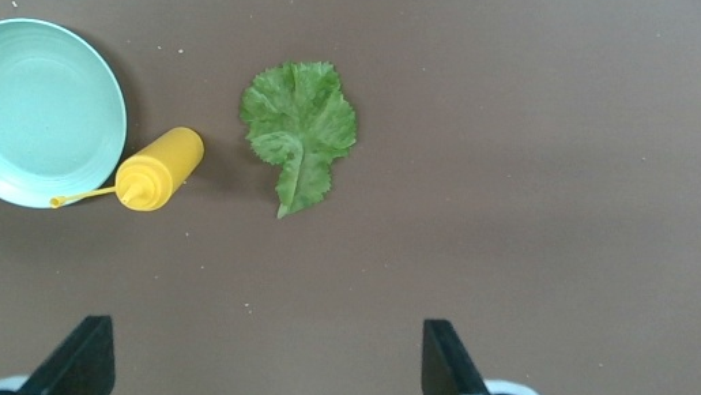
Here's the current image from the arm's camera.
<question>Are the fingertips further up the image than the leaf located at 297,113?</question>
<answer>No.</answer>
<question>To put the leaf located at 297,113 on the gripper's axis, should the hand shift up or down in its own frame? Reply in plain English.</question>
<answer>It's up in the gripper's frame.</answer>
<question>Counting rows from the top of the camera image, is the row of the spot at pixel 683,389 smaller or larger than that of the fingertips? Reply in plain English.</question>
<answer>The row number is larger for the spot at pixel 683,389.</answer>
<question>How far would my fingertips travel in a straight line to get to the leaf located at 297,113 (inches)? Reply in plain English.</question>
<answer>It measures 15.5 in.</answer>
